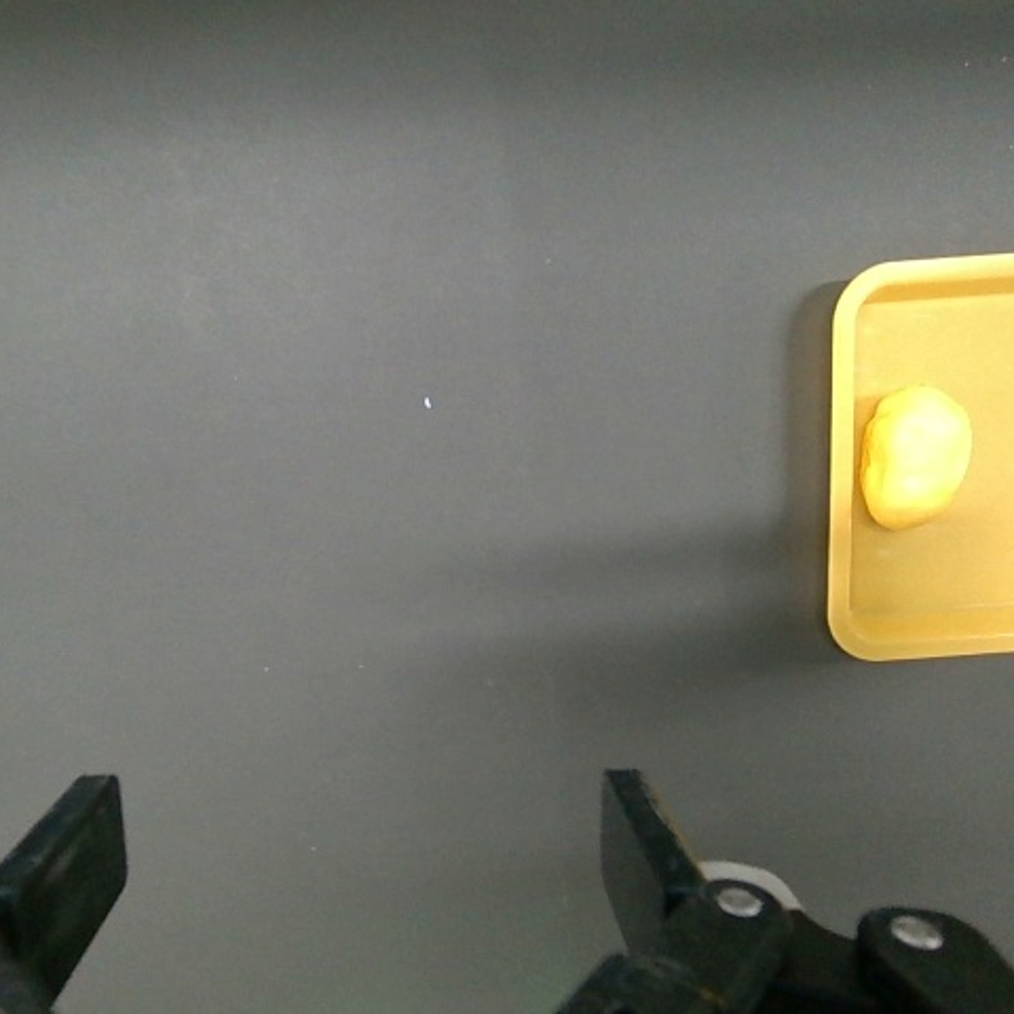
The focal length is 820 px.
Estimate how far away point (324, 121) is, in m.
0.52
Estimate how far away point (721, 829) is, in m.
0.59
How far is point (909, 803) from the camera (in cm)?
58.9
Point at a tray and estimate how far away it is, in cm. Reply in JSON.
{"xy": [989, 328], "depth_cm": 53.1}
